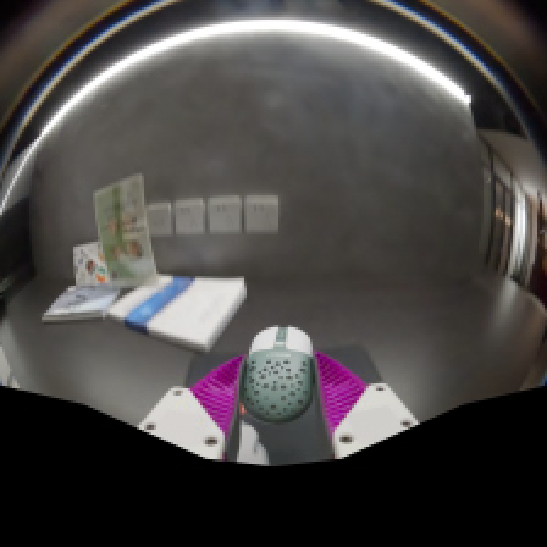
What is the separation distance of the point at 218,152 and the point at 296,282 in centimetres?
42.5

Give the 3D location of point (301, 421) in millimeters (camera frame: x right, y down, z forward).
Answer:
(35, 188, 221)

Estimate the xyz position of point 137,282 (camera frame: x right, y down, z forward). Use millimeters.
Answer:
(-401, 27, 538)

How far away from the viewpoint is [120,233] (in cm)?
48.6

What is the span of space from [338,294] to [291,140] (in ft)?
1.41

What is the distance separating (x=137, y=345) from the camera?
0.33 metres

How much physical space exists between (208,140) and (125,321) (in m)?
0.50

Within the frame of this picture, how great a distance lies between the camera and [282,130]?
1.563ft

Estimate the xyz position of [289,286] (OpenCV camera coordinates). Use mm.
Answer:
(43, 39, 587)

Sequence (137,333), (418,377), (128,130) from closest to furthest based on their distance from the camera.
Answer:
(418,377)
(137,333)
(128,130)

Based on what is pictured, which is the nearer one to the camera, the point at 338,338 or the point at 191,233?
the point at 338,338

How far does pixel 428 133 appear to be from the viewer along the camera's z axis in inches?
17.95

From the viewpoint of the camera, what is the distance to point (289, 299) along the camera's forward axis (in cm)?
52.9

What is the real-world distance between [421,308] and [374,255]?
0.22 meters

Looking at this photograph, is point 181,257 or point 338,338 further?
point 181,257

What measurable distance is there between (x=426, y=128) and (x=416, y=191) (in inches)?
10.60

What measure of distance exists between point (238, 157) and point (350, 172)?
308 mm

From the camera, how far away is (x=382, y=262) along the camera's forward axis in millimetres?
617

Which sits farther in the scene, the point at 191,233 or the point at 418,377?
the point at 191,233

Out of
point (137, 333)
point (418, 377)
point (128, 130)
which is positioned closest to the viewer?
point (418, 377)

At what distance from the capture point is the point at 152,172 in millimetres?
499

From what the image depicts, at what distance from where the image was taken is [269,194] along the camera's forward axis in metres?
0.54

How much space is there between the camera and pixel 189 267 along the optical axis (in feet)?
1.99
